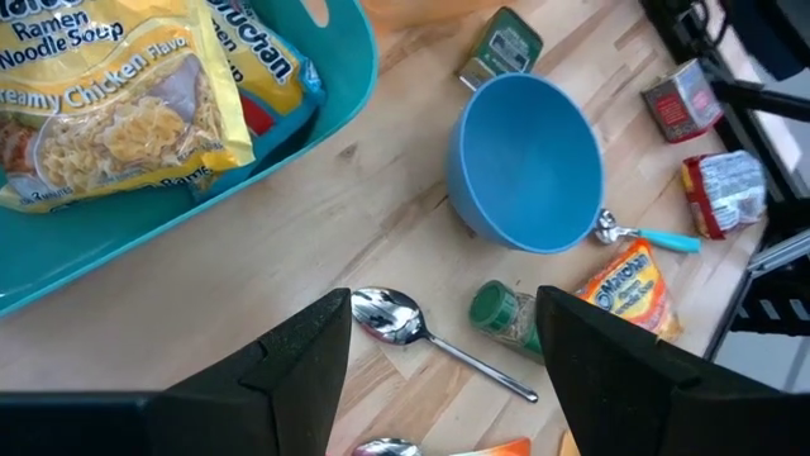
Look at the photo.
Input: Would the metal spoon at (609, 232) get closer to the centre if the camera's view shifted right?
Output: yes
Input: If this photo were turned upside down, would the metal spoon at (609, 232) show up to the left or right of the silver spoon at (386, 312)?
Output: left
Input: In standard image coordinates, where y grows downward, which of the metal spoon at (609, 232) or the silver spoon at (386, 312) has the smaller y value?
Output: the metal spoon
